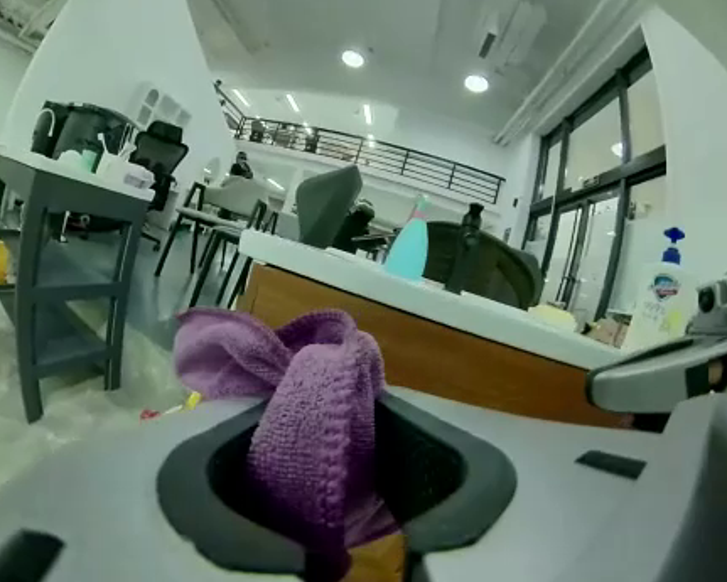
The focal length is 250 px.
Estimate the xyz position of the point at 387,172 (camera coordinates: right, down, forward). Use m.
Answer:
(0.622, -2.847, 5.789)

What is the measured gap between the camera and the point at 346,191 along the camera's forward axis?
36.00 inches

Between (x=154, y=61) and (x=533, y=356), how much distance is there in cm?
420.8

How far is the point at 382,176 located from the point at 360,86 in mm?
2329

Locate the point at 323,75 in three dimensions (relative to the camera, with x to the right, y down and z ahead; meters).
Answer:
(-0.853, -5.217, 4.840)

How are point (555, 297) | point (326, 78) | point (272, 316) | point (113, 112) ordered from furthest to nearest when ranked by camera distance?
point (326, 78) > point (555, 297) > point (113, 112) > point (272, 316)

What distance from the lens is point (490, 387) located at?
229mm

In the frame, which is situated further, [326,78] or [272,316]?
[326,78]

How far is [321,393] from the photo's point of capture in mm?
73

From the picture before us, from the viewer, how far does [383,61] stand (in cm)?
426.3

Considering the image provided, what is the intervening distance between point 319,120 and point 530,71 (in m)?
4.986

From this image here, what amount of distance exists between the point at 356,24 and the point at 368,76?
1.376 m

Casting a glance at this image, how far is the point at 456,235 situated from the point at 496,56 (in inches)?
213.06

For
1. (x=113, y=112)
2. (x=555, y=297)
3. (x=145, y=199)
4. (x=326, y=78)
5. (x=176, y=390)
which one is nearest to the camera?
(x=145, y=199)

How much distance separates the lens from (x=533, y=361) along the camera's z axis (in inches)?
8.79

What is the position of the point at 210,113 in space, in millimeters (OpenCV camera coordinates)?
(-2630, -3072, 3308)

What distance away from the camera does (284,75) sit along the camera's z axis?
4.886m

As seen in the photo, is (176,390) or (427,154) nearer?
(176,390)

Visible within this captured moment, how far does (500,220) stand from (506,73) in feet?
10.386

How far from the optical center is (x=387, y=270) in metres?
0.539

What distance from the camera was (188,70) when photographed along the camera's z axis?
7.703ft

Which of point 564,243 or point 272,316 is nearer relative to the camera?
point 272,316

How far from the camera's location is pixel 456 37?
3.278m
